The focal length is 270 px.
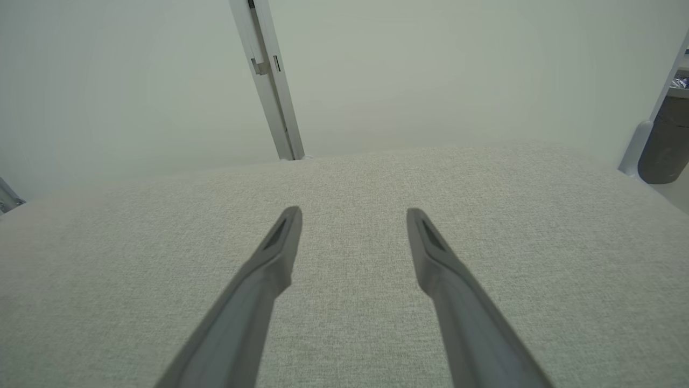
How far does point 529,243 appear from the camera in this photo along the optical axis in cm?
23.4

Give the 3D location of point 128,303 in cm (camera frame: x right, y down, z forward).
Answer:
(-19.6, 10.1, 23.3)

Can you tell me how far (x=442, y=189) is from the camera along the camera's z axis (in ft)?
1.03

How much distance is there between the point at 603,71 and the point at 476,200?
2.181 feet

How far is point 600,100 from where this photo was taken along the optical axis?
65.7 centimetres

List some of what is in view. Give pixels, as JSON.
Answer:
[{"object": "dark cylinder", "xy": [665, 146]}]

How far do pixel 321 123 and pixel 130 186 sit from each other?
0.44 metres

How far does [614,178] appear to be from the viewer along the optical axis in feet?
1.01

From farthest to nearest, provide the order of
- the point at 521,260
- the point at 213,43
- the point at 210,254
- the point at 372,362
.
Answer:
the point at 213,43 > the point at 210,254 > the point at 521,260 > the point at 372,362

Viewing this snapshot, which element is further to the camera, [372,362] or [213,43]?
[213,43]

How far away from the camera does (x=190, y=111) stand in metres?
0.69

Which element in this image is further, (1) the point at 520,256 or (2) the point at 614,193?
(2) the point at 614,193

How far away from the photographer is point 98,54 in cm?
61.4

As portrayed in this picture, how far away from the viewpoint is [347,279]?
0.22m

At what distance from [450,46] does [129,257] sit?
702 mm

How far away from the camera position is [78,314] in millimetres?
229

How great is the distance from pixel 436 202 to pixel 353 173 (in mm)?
129

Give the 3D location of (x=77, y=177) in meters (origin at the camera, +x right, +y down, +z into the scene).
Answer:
(-0.857, -0.048, 0.812)
